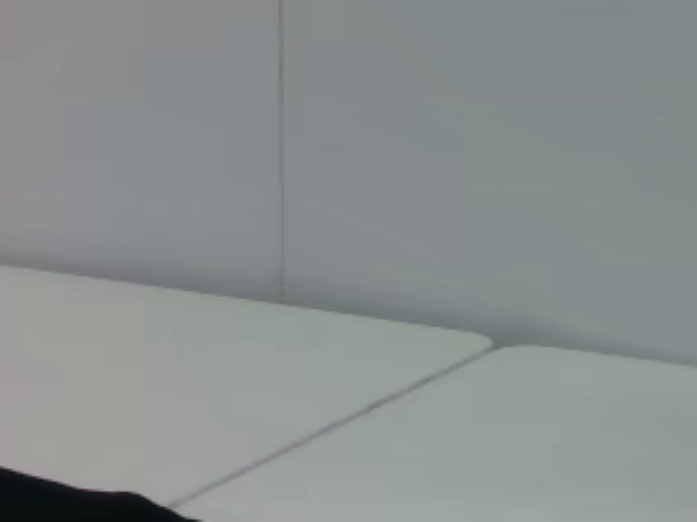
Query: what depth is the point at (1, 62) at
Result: about 104.4 cm
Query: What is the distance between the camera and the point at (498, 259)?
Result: about 89.4 cm
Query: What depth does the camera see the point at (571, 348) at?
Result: about 88.0 cm
